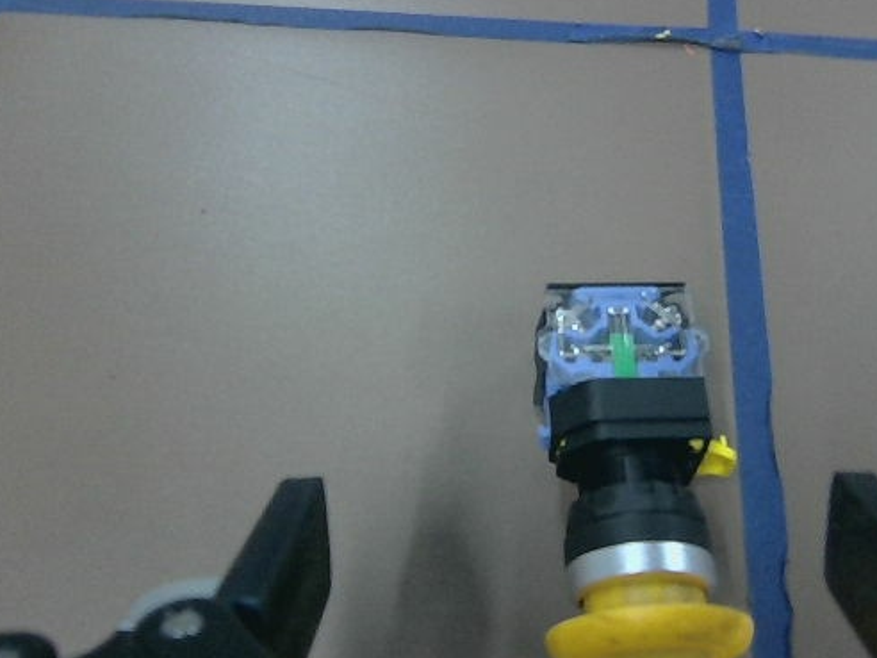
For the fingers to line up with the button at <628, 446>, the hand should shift 1cm to the right.
